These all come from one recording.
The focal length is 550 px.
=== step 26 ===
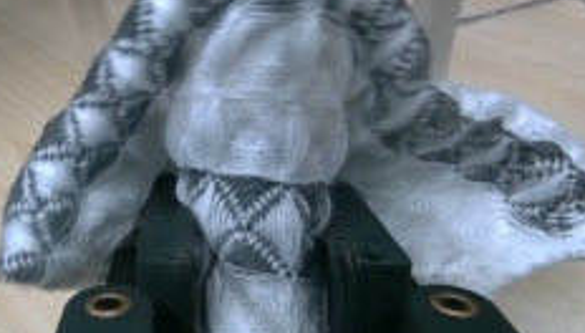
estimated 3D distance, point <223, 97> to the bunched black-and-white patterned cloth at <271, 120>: 0.3 inches
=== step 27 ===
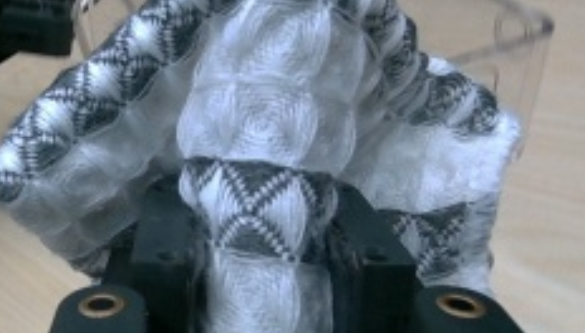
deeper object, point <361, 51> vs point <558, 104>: Point <558, 104>
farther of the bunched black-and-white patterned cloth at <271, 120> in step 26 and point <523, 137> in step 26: Point <523, 137> in step 26
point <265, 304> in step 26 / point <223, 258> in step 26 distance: 0.3 inches
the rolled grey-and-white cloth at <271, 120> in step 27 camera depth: 3.2 inches
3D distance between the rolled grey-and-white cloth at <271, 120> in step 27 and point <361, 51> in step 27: 0.7 inches
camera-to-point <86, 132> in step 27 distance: 3.3 inches
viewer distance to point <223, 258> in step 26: 3.1 inches
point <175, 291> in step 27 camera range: 2.8 inches
